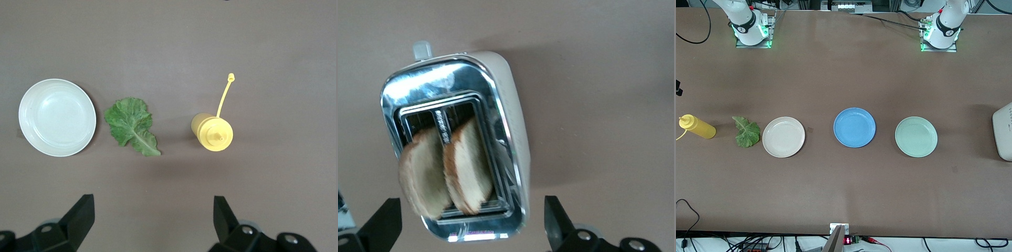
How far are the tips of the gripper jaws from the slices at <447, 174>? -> 9.8 centimeters
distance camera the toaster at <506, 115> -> 27.8 centimeters
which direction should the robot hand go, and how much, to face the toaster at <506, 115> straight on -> right 3.0 centimeters, up 4.7 centimeters
